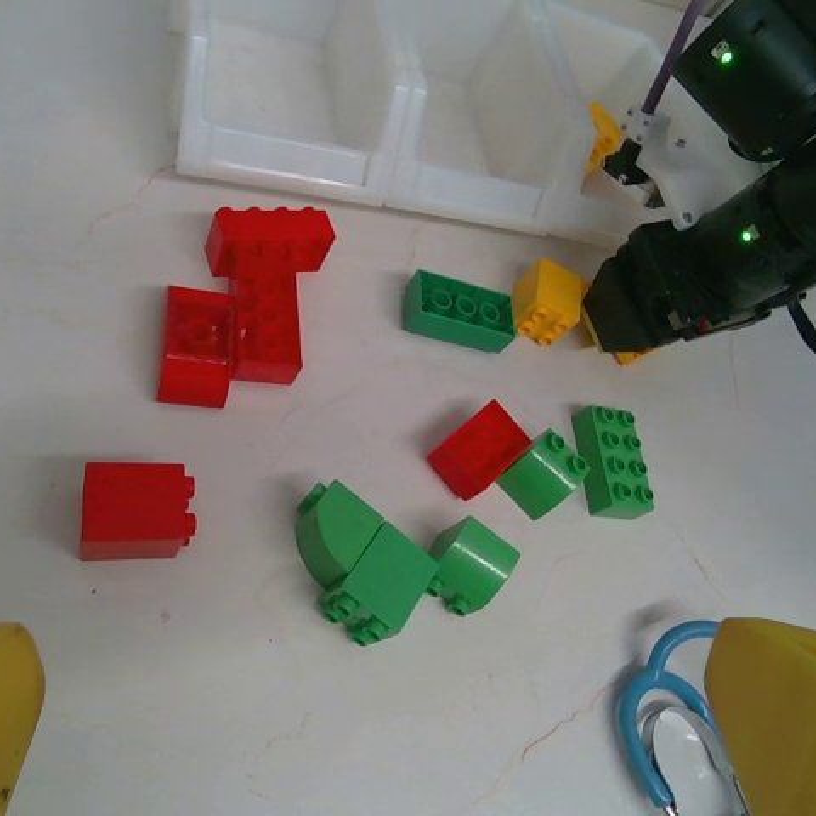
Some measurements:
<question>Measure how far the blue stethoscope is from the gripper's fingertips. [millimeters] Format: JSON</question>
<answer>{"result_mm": 326}</answer>
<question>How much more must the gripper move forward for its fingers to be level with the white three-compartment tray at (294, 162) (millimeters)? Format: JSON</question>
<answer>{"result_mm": 319}</answer>
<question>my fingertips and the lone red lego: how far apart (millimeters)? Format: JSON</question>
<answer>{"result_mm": 188}</answer>
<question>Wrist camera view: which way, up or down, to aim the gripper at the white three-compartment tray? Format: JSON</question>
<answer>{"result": "up"}</answer>
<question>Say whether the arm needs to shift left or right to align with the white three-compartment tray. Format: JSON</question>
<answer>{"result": "left"}</answer>
